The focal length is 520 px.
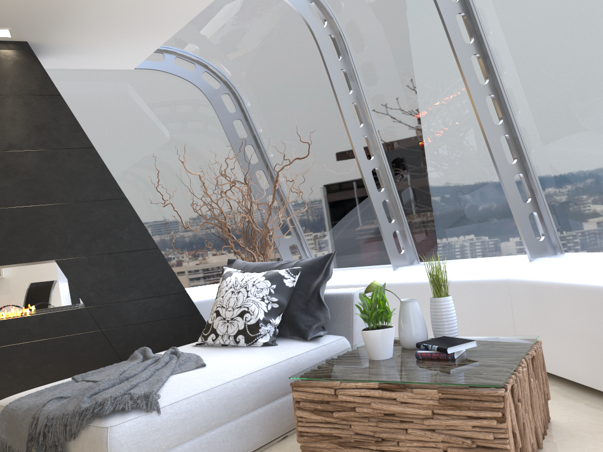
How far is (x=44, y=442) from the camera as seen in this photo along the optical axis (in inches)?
87.3

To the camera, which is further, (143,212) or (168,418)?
(143,212)

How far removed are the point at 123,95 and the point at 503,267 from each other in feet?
12.9

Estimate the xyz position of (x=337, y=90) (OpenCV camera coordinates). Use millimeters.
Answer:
(304, -1134, 4381)

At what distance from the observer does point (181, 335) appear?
437 centimetres

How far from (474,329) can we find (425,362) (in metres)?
1.58

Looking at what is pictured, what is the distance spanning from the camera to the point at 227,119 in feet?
18.4

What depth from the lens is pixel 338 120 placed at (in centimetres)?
483

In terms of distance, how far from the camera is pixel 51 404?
91.7 inches

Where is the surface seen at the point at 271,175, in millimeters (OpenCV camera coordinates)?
(-333, -553, 5734)

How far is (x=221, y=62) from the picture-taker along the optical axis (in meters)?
5.45

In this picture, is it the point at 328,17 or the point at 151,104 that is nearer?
the point at 328,17

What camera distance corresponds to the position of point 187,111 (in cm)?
549

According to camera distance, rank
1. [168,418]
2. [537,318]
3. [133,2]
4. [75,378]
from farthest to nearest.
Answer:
[133,2] → [537,318] → [75,378] → [168,418]

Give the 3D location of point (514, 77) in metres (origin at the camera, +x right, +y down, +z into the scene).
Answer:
(1.43, -1.00, 3.50)

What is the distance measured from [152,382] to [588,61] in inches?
112

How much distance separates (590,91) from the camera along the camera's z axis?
2945 mm

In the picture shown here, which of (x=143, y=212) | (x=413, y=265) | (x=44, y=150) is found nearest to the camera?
(x=44, y=150)

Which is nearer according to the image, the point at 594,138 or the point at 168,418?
the point at 168,418

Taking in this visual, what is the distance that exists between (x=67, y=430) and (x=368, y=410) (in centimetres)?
126

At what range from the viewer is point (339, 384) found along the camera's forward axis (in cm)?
229

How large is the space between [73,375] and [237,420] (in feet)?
6.86

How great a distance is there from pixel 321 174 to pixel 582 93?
264 cm
